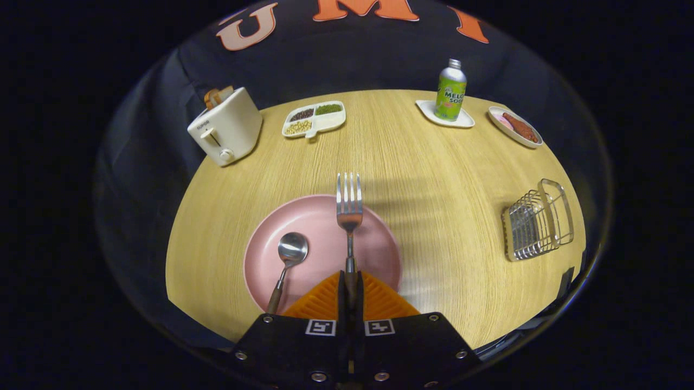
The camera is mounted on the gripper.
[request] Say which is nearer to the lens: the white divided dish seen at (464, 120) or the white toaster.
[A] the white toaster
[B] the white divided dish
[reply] [A] the white toaster
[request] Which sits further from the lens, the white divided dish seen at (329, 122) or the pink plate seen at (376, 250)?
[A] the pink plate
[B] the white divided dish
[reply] [B] the white divided dish
